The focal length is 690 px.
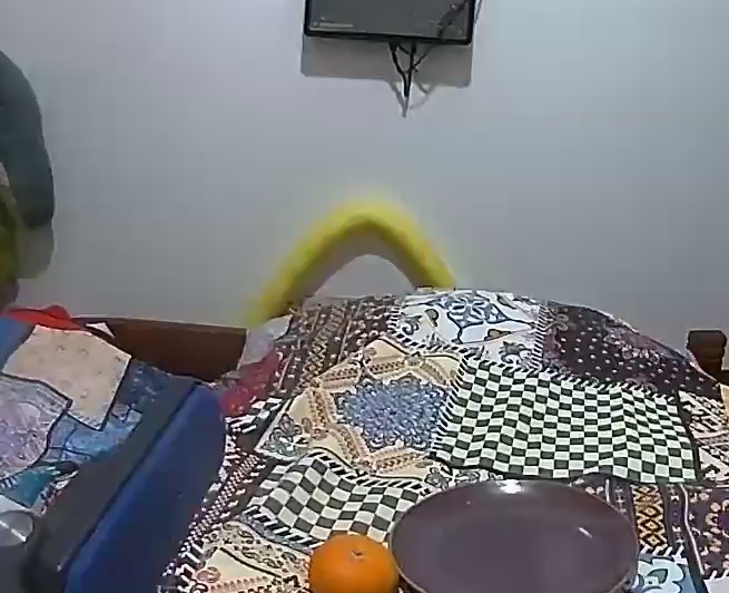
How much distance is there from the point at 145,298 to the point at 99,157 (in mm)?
395

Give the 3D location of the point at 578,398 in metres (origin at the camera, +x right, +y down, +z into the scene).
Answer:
(0.243, 0.123, 0.765)

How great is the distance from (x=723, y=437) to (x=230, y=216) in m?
1.338

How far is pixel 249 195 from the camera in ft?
5.641

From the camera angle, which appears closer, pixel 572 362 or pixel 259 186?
pixel 572 362

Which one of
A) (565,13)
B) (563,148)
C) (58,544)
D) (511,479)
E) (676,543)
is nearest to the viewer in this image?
(58,544)

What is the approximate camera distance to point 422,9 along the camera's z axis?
1459mm

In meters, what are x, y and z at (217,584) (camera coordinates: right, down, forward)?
(-0.113, 0.208, 0.458)

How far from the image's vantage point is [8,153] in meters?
1.584

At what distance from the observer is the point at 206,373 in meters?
1.150

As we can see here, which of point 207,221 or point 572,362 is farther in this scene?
point 207,221

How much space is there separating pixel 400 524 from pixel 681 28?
58.09 inches

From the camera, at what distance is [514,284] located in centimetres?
176.7

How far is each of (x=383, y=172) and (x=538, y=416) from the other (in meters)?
1.052

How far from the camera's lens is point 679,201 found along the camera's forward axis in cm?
165.4

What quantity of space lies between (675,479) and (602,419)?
12.5 centimetres

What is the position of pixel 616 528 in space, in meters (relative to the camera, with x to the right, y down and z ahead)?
(0.196, 0.197, 0.515)

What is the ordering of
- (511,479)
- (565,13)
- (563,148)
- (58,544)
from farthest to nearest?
(563,148) → (565,13) → (511,479) → (58,544)

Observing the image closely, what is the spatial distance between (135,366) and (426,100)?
0.933m

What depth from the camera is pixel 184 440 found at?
0.108 m

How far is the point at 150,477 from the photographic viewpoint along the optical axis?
9.7 cm

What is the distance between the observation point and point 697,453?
0.649m

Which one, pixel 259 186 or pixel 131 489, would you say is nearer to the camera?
pixel 131 489
